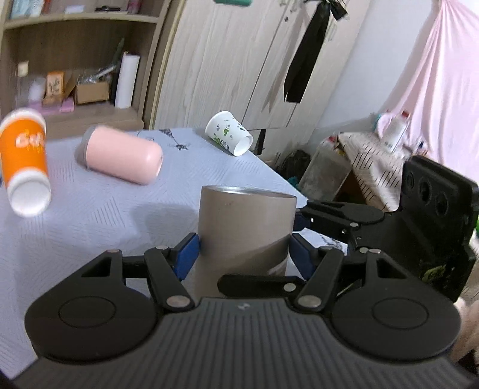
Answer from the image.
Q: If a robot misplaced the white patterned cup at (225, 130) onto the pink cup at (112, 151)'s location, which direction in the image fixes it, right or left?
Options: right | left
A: right
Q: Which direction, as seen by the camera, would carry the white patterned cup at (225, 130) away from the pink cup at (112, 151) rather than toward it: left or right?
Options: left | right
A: right
